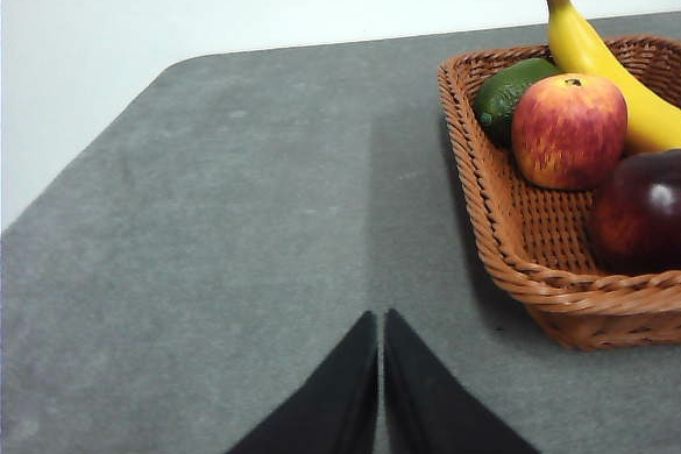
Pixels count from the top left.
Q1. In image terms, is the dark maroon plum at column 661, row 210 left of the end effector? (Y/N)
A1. N

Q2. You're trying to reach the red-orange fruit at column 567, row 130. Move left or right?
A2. Right for the red-orange fruit at column 567, row 130.

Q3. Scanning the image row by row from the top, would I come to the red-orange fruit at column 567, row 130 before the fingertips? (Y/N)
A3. Y.

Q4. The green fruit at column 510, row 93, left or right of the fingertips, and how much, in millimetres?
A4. 90 millimetres to the right, approximately.

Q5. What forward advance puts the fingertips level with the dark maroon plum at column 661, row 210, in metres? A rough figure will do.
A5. Approximately 0.12 metres.

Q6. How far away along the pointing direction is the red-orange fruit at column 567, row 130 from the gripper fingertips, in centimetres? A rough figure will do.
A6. That'd be 20 centimetres.

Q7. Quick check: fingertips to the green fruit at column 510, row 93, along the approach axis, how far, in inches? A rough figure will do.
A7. About 11 inches along the axis.

